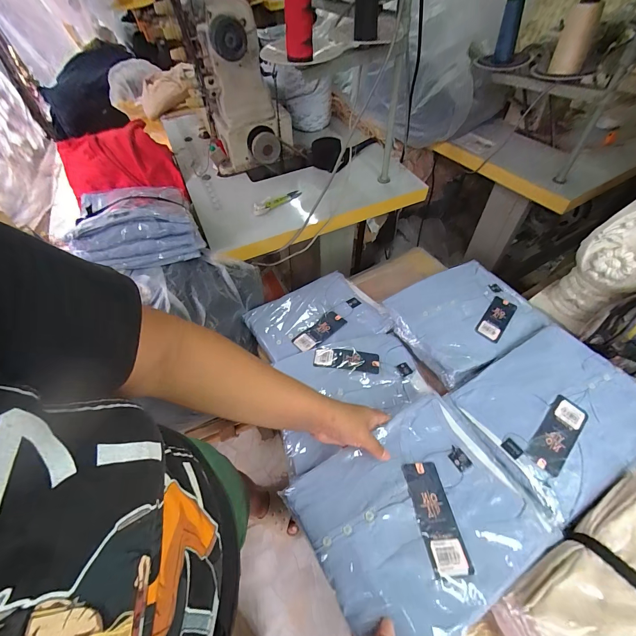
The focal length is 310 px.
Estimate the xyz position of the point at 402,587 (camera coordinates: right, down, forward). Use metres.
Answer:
(0.088, 0.283, 0.328)

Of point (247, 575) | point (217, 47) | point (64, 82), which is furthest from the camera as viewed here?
point (64, 82)

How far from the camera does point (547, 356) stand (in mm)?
532

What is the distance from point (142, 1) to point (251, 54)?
1660 millimetres

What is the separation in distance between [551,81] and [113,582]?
978 mm

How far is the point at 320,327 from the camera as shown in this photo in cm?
63.8

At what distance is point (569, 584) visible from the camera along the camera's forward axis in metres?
0.34

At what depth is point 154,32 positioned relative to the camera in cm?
163.4

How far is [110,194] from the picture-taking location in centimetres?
71.0

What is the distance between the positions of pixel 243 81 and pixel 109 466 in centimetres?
76.9

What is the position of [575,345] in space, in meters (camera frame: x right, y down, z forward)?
(0.446, 0.047, 0.540)

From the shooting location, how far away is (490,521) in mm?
373

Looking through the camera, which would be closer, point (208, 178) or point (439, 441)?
point (439, 441)

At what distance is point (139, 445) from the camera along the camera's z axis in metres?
0.20

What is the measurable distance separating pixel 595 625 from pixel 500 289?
1.706 ft

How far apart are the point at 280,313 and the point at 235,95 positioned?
1.611 feet

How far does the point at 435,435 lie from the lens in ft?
1.46

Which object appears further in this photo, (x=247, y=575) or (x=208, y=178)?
(x=247, y=575)

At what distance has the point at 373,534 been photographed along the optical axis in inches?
14.09

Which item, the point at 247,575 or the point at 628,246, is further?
the point at 247,575

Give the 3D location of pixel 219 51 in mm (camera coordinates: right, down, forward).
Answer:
(-187, -508, 593)

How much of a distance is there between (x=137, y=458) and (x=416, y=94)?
36.19 inches

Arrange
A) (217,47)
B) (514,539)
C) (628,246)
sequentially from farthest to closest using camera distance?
(217,47), (628,246), (514,539)
